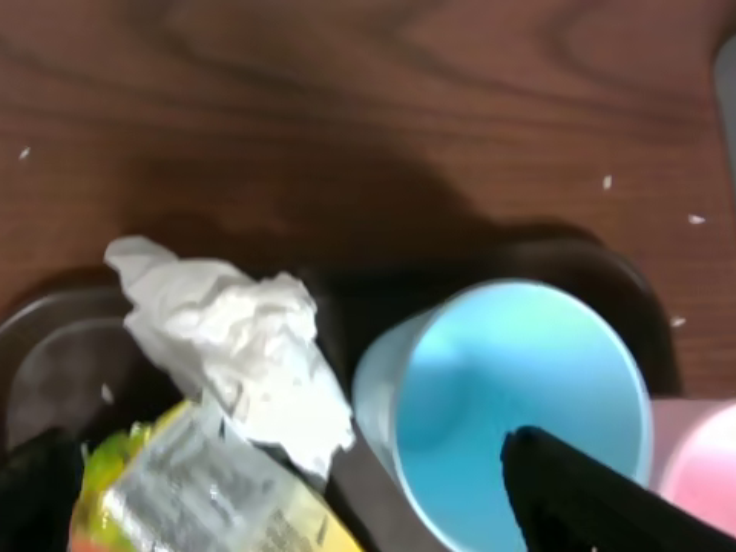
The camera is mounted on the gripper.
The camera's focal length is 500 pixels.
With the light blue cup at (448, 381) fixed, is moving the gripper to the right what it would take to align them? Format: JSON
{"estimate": true}
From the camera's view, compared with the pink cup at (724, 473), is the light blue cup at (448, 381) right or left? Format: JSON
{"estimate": "left"}
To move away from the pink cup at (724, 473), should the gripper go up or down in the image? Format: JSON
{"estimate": "up"}
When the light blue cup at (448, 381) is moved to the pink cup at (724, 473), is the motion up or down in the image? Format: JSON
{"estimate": "down"}
